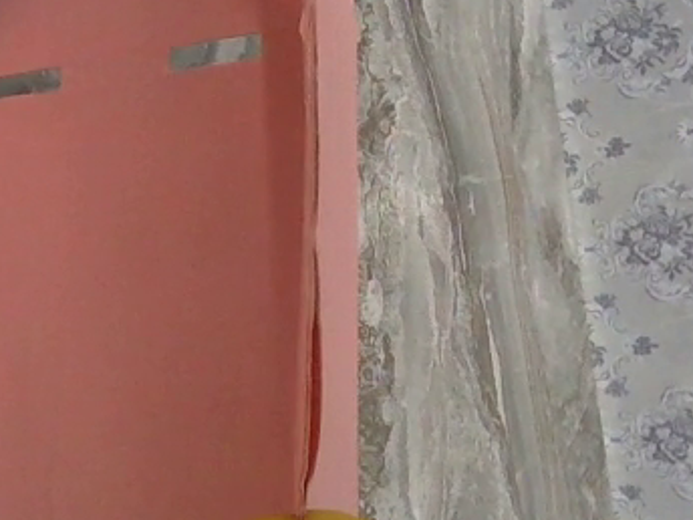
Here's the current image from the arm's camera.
The point at column 178, row 448 from the point at column 494, row 216, distance? Measure in millimetres. Leave out the unit. -> 261
Next: the point at column 276, row 464 or the point at column 494, row 216, which is closer to the camera? -> point at column 276, row 464
Could you estimate how far the point at column 178, row 448 is from the camera? Measure in millimetres. Leave out the unit. -> 136
distance from the point at column 379, row 103 to the point at column 534, row 97? Measure in millimetres. Leave out the unit. -> 142
between the point at column 534, row 97 and the point at column 379, row 103 which is further from camera -> point at column 534, row 97
